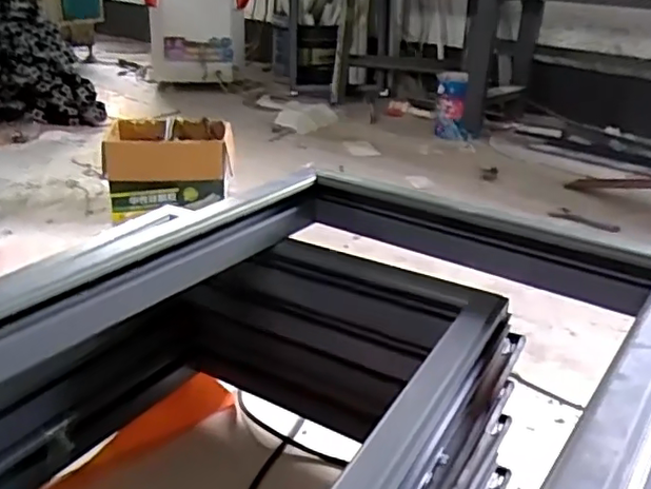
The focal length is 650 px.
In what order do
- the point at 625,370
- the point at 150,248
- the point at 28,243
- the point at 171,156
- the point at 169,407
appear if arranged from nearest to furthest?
the point at 625,370 < the point at 150,248 < the point at 169,407 < the point at 28,243 < the point at 171,156

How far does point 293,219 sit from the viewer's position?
0.892 m

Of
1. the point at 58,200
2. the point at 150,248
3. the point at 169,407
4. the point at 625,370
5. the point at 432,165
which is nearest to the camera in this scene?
the point at 625,370

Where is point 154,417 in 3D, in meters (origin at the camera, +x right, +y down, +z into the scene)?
(-0.268, 0.271, 1.009)

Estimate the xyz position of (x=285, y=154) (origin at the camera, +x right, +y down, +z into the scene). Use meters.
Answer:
(-0.152, -0.346, 2.479)

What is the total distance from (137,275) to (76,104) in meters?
2.190

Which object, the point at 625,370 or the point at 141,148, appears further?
the point at 141,148

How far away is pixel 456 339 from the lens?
2.162 feet

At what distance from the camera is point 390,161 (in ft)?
8.118

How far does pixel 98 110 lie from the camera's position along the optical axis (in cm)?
268.9

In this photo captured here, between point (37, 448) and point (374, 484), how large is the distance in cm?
53.0

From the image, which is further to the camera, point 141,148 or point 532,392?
point 141,148

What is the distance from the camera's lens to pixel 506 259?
0.786 m

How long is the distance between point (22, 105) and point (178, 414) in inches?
76.04

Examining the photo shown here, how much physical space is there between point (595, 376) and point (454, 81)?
1.646 meters

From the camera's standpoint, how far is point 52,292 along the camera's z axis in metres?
0.619

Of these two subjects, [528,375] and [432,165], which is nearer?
[528,375]

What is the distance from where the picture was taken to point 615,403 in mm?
449

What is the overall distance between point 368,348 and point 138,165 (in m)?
1.083

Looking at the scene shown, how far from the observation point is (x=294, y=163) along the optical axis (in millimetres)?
2334

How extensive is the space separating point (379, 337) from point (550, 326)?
69.0 centimetres

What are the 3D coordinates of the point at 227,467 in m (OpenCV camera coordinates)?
(-0.146, 0.331, 0.957)

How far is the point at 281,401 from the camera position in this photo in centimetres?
101.0
